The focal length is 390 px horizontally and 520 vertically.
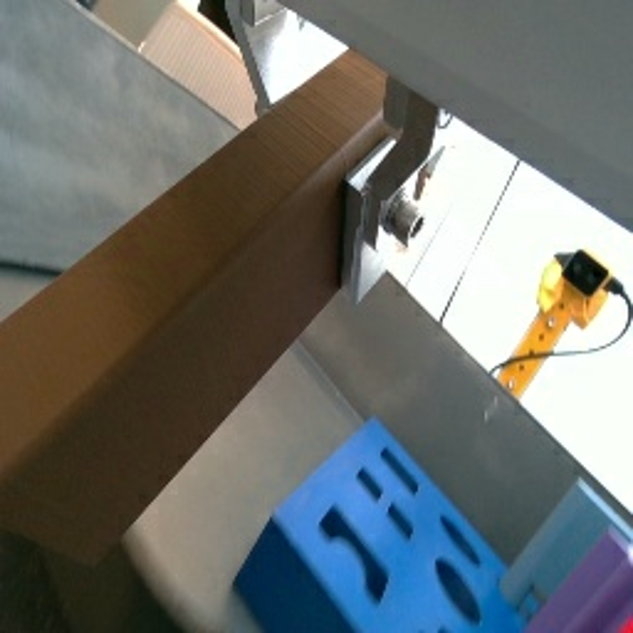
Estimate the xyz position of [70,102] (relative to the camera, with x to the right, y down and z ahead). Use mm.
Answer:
(-227, -153, 363)

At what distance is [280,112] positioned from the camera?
11.4cm

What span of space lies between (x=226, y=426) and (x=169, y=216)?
0.890 ft

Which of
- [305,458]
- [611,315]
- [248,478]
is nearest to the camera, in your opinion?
[248,478]

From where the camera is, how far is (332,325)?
59.0 cm

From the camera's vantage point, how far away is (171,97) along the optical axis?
0.478 metres

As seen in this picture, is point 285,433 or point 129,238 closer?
point 129,238

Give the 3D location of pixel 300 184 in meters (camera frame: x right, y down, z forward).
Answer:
(-0.002, -0.026, 0.100)

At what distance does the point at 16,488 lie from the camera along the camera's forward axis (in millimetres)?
74

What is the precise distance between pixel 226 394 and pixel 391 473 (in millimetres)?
290

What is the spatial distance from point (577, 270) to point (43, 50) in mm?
615

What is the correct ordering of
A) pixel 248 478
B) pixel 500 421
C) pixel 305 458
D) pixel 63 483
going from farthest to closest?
1. pixel 500 421
2. pixel 305 458
3. pixel 248 478
4. pixel 63 483

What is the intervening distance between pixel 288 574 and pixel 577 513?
0.815 feet

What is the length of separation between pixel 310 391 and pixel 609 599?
33.0 centimetres

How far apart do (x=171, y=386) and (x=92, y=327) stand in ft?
0.066

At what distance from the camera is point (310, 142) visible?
107 millimetres

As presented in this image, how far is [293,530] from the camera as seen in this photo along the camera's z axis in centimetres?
23.0

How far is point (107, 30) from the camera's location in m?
0.410

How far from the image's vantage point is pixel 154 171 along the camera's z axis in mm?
441

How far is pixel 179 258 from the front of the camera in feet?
0.296

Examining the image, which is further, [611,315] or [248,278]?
[611,315]

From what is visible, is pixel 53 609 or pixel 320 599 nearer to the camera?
pixel 53 609

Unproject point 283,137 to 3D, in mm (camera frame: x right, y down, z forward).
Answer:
(-7, -38, 108)
